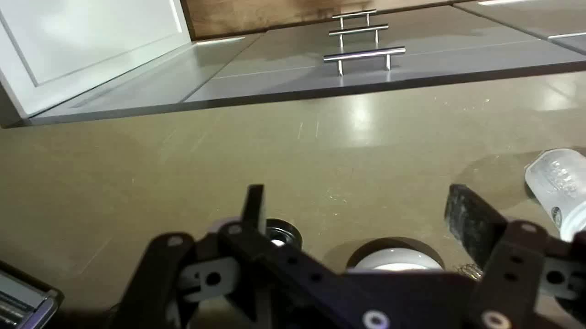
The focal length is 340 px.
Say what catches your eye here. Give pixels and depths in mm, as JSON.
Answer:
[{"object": "bowl", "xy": [398, 259], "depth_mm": 501}]

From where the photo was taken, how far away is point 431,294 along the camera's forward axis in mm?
89

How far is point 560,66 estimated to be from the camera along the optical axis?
0.411 meters

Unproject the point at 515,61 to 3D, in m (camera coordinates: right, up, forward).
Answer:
(0.303, 0.143, 0.461)

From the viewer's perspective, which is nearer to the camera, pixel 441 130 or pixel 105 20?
pixel 441 130

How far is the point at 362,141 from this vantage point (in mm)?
474

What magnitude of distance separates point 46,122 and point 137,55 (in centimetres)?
45.7

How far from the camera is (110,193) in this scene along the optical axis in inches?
23.09

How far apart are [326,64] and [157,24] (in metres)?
0.712

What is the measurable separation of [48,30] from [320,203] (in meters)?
0.650

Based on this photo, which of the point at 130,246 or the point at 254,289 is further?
the point at 130,246

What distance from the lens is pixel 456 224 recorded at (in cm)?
15.3

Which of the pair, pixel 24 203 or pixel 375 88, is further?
pixel 24 203

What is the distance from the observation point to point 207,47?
1.111 m

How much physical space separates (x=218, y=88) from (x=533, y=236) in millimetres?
534

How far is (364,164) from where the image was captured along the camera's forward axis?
0.494 metres

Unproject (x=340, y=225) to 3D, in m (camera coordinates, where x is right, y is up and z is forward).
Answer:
(0.077, -0.100, 0.558)

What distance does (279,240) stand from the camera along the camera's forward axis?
1.798ft
